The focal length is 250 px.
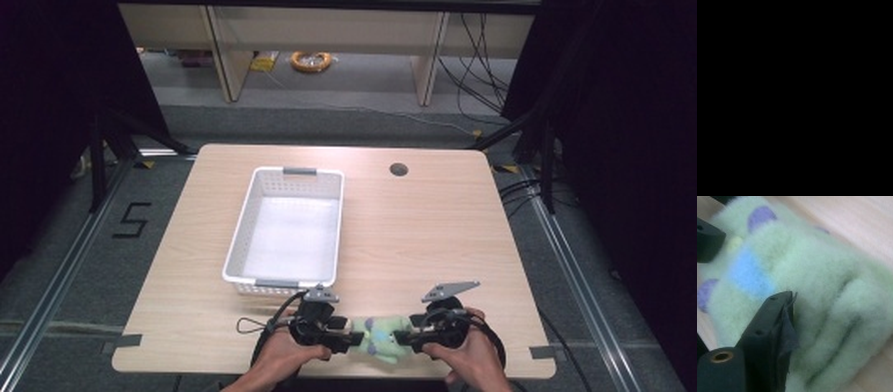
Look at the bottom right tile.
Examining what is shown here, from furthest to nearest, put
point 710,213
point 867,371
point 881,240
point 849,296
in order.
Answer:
point 710,213 → point 881,240 → point 867,371 → point 849,296

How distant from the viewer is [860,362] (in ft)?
0.301

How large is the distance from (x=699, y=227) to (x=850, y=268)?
8.1 centimetres

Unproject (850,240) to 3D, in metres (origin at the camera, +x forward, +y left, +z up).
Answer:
(0.151, -0.034, 0.033)

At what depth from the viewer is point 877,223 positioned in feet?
0.483

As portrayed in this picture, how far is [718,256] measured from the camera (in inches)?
5.47

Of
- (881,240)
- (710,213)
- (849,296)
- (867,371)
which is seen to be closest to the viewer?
(849,296)

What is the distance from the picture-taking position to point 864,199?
0.156m

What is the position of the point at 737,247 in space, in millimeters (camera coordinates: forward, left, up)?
(132, 29, 23)

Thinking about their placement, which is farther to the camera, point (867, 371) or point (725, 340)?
point (867, 371)

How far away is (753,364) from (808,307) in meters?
0.029

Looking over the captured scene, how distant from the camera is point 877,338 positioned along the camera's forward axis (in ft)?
0.284

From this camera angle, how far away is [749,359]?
0.067m

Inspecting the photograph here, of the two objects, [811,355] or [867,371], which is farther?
[867,371]

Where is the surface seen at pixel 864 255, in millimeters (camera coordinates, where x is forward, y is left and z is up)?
(144, -41, 22)

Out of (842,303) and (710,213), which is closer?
(842,303)

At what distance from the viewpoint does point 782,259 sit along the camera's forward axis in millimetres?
96

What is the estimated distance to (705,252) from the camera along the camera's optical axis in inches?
5.28

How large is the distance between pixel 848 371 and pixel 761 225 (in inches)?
2.62

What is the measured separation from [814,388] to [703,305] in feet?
0.220

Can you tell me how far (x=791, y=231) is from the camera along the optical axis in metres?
0.099

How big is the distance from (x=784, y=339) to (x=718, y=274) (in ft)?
0.244

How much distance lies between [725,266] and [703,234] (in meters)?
0.018
